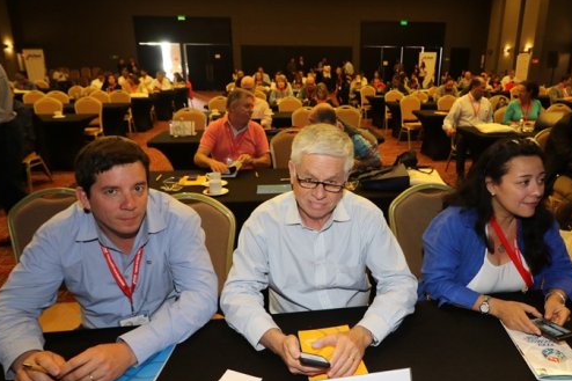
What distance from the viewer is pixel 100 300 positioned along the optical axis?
1.58 metres

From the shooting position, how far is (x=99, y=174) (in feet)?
4.49

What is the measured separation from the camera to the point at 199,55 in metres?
17.3

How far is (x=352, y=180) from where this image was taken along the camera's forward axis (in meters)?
3.14

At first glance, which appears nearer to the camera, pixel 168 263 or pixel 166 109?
pixel 168 263

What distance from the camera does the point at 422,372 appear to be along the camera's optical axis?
107 centimetres

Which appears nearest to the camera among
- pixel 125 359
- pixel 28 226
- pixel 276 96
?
pixel 125 359

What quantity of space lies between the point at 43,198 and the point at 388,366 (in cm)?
174

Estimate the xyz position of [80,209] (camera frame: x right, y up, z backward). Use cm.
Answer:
(-69, -6, -150)

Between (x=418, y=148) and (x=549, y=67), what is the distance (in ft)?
26.5

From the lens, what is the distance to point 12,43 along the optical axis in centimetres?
1601

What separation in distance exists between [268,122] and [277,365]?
5248mm

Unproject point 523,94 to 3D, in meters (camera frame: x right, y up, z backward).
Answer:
(3.51, 1.42, -5.81)

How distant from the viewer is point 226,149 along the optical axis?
390cm

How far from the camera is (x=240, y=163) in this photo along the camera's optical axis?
3.39 metres

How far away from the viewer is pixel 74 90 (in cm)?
1041

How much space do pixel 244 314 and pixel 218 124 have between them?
2866 mm

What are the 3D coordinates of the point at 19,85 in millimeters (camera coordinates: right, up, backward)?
(-6760, 2697, -11449)

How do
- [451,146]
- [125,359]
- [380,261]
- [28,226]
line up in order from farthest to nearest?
[451,146] → [28,226] → [380,261] → [125,359]

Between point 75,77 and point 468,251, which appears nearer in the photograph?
point 468,251

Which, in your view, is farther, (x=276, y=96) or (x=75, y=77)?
(x=75, y=77)

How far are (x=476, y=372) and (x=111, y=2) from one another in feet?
60.0

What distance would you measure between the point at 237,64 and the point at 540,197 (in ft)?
54.7
